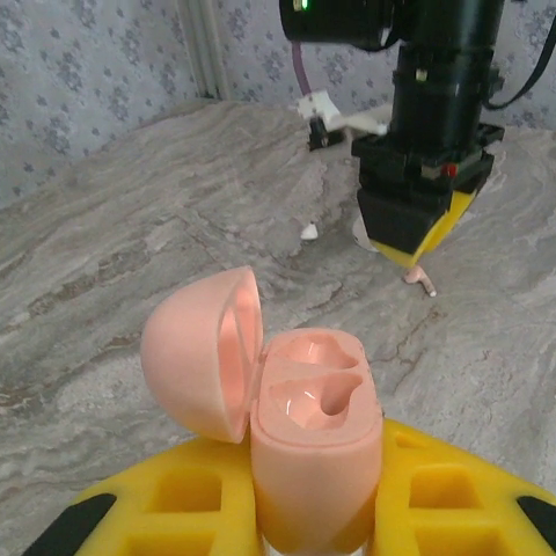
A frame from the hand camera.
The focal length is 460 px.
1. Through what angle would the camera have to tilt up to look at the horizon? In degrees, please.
40
